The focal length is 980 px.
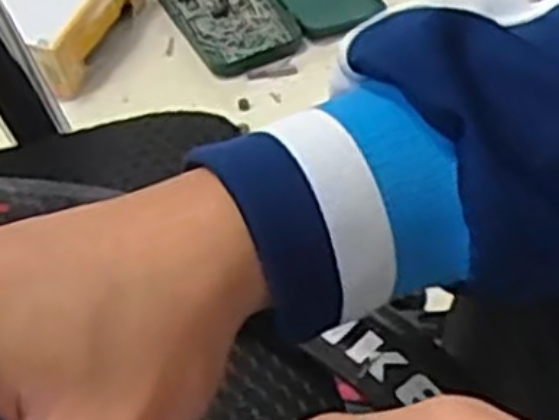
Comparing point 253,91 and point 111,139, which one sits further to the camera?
point 253,91

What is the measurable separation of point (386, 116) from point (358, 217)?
1.12 inches

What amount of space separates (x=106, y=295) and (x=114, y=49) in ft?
3.175

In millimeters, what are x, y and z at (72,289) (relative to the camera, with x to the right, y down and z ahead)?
(-46, 18, 224)

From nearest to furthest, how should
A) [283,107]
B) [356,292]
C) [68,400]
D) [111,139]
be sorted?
1. [68,400]
2. [356,292]
3. [111,139]
4. [283,107]

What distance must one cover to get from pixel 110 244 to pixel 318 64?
945mm

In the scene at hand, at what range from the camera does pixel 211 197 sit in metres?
0.250

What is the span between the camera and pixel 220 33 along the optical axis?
119.0 centimetres

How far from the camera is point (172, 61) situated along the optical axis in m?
1.183

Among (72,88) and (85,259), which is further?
(72,88)

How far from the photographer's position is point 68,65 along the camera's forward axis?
110.8cm

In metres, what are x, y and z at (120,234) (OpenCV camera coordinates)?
(-0.038, 0.006, 0.240)

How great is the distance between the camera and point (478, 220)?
0.256 m

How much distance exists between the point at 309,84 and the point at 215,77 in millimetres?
111

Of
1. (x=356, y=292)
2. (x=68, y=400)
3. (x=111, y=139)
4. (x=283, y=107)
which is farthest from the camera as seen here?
(x=283, y=107)

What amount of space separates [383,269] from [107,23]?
94.5 centimetres

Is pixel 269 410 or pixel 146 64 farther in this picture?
pixel 146 64

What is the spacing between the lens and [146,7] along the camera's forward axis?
4.031ft

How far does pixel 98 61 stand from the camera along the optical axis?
1.139m

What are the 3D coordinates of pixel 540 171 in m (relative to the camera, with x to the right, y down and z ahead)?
(0.069, -0.010, 0.255)

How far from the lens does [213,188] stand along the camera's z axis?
25.2 cm

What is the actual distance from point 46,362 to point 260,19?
101.9 cm

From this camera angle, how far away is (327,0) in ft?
4.053
